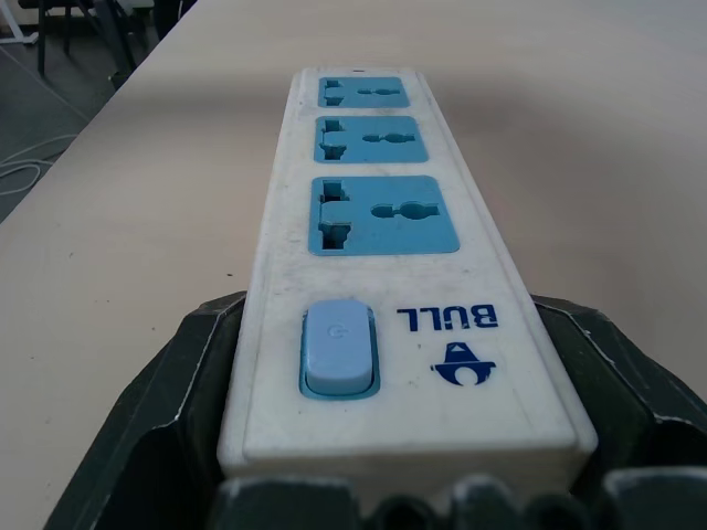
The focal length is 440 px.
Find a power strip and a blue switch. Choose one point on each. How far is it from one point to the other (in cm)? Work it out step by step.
Power strip: at (399, 369), depth ≈ 6.8 cm
Blue switch: at (339, 359), depth ≈ 6.5 cm
Difference across the image ≈ 1.0 cm
Depth difference = 6.8 − 6.5 = 0.3 cm
Total distance = √(difference across the image² + depth difference²) = √(1.0² + 0.3²) = 1.0 cm
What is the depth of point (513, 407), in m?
0.063
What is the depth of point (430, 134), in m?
0.132
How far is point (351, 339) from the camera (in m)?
0.068
